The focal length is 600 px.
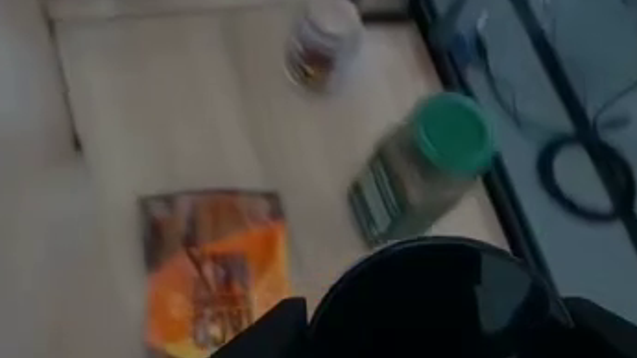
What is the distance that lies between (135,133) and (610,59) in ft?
6.124

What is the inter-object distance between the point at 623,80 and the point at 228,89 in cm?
179.4

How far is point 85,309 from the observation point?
45.0 cm

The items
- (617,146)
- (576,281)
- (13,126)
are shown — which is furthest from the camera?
(617,146)

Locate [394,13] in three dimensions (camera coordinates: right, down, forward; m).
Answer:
(0.082, -0.175, 0.646)

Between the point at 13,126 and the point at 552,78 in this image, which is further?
the point at 552,78

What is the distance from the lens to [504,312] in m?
0.086

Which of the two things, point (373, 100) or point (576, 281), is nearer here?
point (373, 100)

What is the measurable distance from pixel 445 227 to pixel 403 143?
0.275 m

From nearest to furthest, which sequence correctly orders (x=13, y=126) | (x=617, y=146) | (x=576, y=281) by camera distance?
(x=13, y=126), (x=576, y=281), (x=617, y=146)

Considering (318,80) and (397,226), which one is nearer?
(397,226)

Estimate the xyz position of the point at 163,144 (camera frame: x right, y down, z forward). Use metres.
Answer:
(-0.089, -0.019, 0.362)

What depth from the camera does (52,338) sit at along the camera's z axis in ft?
1.433

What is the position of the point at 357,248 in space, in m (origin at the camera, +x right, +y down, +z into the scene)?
(0.024, 0.042, 0.359)

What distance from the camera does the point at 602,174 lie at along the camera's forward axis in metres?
1.648

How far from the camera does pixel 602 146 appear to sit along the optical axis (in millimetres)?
1694

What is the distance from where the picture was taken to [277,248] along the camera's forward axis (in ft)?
1.119

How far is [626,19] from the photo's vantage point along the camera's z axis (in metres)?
1.971

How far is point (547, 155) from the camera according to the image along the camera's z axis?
5.351ft

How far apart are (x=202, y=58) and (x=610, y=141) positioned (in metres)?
1.620

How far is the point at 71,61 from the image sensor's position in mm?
372

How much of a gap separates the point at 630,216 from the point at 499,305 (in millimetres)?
1745

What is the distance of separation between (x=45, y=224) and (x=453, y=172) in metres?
0.333
